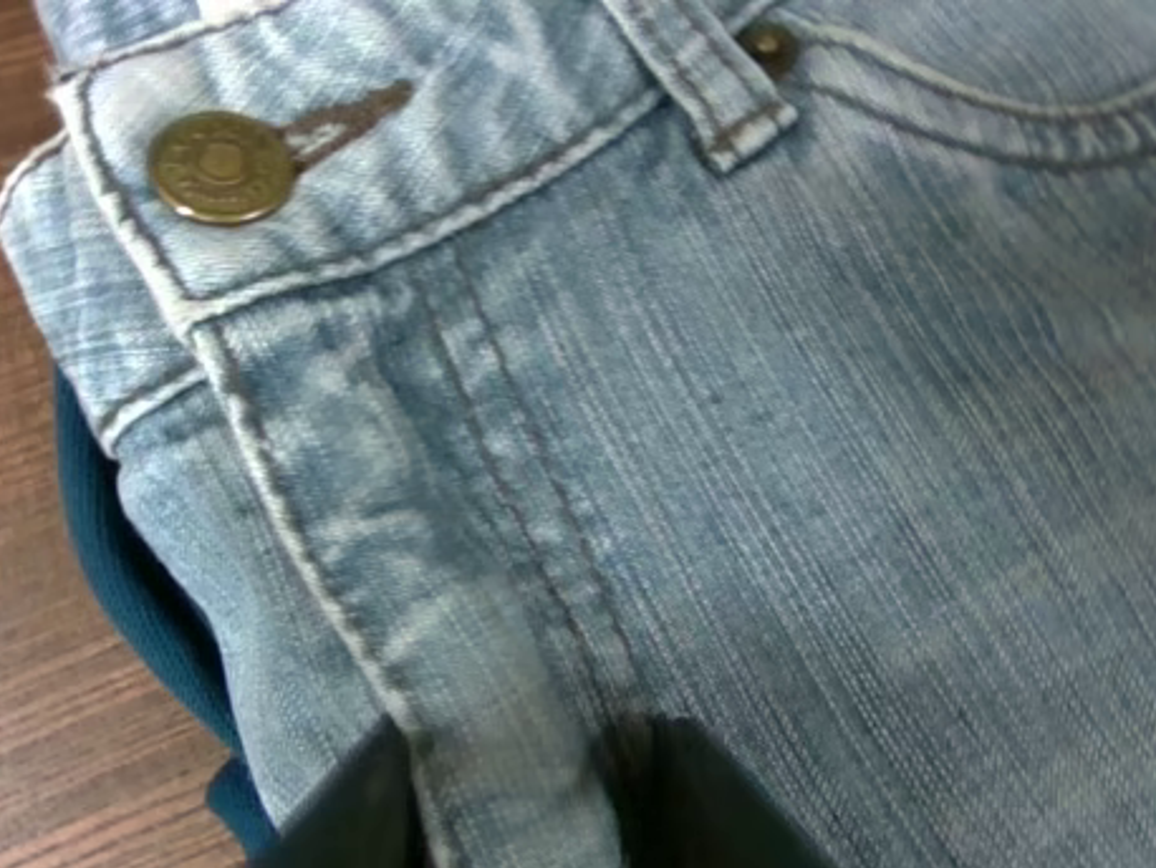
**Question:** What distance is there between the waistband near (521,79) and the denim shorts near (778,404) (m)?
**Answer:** 0.053 m

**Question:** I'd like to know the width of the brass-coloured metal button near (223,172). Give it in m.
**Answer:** 0.017 m

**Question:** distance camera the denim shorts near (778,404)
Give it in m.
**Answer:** 0.102 m

